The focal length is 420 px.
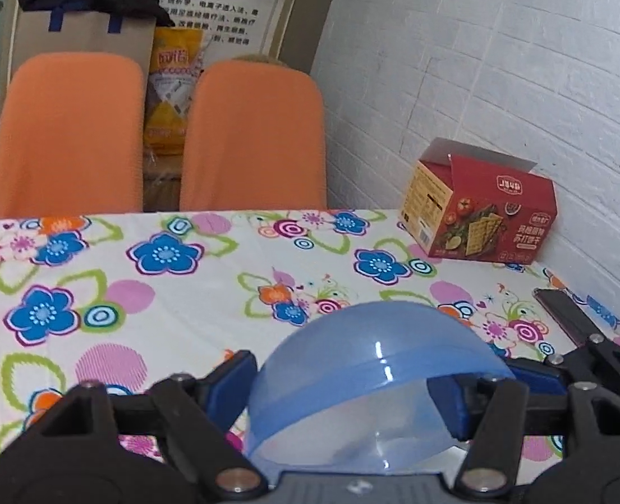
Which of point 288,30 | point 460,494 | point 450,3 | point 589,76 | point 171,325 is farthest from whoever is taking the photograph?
point 288,30

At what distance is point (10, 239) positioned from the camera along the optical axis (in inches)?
16.07

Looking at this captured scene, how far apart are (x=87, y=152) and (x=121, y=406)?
0.853 metres

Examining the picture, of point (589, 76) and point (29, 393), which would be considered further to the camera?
point (589, 76)

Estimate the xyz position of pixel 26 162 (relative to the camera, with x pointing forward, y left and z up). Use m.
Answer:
(0.736, 0.621, 0.190)

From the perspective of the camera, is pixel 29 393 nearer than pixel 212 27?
Yes

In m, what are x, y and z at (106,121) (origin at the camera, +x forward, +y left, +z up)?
(0.783, 0.439, 0.272)

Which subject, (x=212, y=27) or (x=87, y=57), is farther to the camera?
(x=212, y=27)

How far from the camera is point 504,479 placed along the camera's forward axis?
0.184 feet

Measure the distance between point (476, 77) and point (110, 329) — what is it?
80.3 centimetres

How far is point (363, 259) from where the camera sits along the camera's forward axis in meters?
0.558

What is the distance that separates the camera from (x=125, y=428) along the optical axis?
92 mm

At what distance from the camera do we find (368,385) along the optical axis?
0.103 metres

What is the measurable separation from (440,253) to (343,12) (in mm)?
1007

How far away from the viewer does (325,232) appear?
0.597m

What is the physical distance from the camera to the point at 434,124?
894mm

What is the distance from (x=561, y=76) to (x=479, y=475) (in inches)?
29.87

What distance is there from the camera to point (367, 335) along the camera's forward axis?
11.4cm

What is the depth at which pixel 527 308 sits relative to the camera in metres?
0.539

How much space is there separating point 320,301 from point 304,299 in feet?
0.056

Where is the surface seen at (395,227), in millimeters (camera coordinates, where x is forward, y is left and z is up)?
(666, -137, 40)

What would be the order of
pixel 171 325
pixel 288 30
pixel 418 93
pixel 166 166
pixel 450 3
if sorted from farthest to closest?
pixel 288 30 > pixel 166 166 > pixel 418 93 > pixel 450 3 > pixel 171 325

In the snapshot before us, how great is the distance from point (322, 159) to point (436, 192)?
52.8cm
